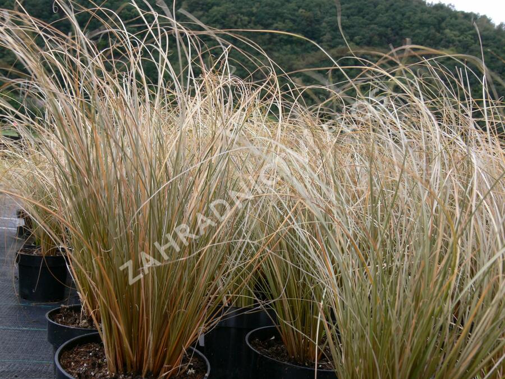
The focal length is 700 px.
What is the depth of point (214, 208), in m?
1.310
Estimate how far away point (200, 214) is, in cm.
128.6
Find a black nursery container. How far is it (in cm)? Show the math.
Position in the image: (41, 277)
Edges: (16, 261), (64, 290)
Size in the image = √((64 − 16)² + (290 − 261)²) = 56 px
Real size ≈ 17.1 cm
Distance = focal length × real size / size in the image = 700 × 17.1 / 56 = 213.8 cm
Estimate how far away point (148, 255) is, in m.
1.233
